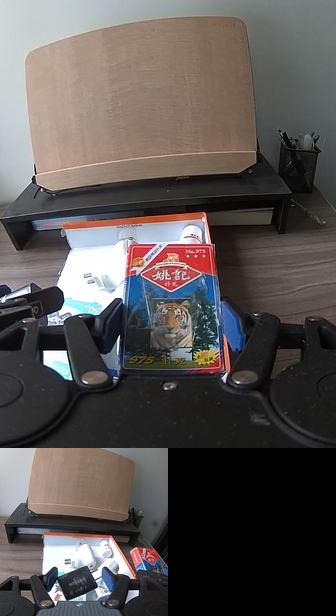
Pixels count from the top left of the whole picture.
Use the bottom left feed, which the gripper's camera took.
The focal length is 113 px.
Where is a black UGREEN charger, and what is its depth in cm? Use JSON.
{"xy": [77, 582], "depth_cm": 12.1}
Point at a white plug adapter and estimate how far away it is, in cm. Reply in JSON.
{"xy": [83, 555], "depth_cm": 28.5}
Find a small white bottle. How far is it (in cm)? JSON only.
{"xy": [105, 548], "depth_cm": 35.1}
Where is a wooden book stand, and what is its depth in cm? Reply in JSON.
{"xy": [80, 479], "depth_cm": 34.2}
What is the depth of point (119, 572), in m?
0.32
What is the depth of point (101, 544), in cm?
37.7
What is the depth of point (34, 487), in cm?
32.1
